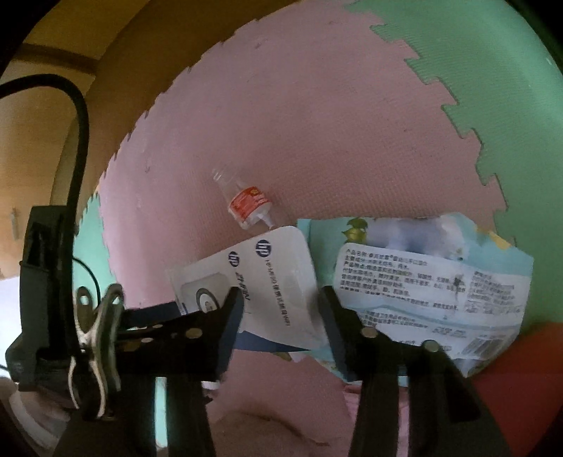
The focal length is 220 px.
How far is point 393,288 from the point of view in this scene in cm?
9.7

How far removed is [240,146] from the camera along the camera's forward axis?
19.0 centimetres

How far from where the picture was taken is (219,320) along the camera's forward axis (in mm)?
87

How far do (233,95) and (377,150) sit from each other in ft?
0.510

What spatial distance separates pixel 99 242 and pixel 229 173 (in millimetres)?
375

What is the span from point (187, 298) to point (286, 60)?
24.7 cm

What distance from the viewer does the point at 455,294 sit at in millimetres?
85

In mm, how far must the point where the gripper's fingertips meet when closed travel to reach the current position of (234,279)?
36

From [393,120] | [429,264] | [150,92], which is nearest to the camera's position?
[429,264]

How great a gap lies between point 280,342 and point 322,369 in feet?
0.246

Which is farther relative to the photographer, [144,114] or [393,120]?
[144,114]

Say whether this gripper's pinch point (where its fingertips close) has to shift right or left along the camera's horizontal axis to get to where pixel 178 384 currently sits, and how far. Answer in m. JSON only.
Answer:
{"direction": "left", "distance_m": 0.034}

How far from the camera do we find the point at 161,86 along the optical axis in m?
0.227

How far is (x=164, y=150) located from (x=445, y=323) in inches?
12.80

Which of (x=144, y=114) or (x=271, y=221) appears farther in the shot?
(x=144, y=114)

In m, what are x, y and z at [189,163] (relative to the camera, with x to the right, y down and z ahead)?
(-0.102, -0.081, 0.217)

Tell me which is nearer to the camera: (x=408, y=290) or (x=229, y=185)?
(x=408, y=290)

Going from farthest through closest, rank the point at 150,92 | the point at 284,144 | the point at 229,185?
the point at 150,92
the point at 229,185
the point at 284,144

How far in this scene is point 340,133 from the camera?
0.507 ft

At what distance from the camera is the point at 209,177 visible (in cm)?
20.7

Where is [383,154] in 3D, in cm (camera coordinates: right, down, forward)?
(7.8, -6.2, 14.3)

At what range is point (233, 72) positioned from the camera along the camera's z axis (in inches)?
7.42

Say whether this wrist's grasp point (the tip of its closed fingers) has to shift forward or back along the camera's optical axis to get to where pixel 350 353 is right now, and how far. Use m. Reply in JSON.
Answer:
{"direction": "back", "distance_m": 0.062}

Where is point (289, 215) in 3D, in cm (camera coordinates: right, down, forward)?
(0.7, -1.7, 17.6)

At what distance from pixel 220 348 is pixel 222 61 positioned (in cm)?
28.8

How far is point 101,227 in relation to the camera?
33.3 cm

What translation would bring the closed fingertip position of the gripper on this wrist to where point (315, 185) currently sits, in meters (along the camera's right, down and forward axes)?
(0.026, -0.076, 0.037)
